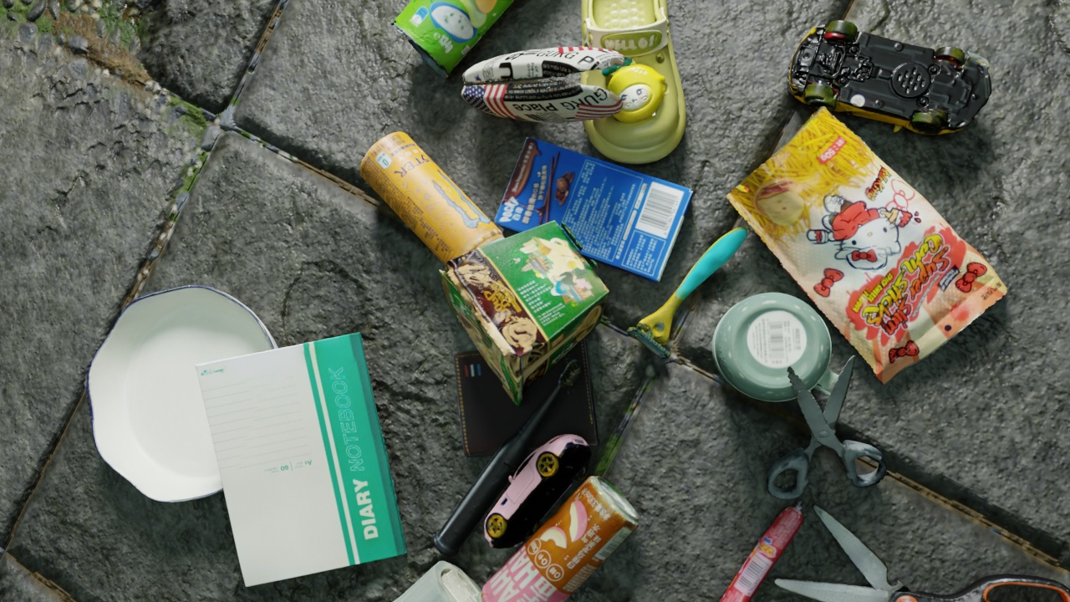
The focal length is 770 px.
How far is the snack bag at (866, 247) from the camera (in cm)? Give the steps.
Edges: (785, 144), (951, 339)
Actual size ≈ 20.8 cm
Size in pixels = √((951 - 785)² + (339 - 144)²) = 256 px
Distance = focal length · actual size / size in pixels = 770 · 20.8 / 256 = 62.6 cm
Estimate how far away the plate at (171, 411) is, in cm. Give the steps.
Edges: (217, 289), (139, 491)
Actual size ≈ 20.9 cm
Size in pixels = √((217 - 139)² + (491 - 289)²) = 217 px
Distance = focal length · actual size / size in pixels = 770 · 20.9 / 217 = 74.2 cm
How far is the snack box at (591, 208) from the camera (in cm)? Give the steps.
Edges: (511, 177), (676, 235)
Actual size ≈ 15.6 cm
Size in pixels = √((676 - 511)² + (235 - 177)²) = 175 px
Distance = focal length · actual size / size in pixels = 770 · 15.6 / 175 = 68.6 cm
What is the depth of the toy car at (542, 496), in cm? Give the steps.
Edges: (581, 437), (489, 543)
Actual size ≈ 12.1 cm
Size in pixels = √((581 - 489)² + (543 - 437)²) = 140 px
Distance = focal length · actual size / size in pixels = 770 · 12.1 / 140 = 66.5 cm
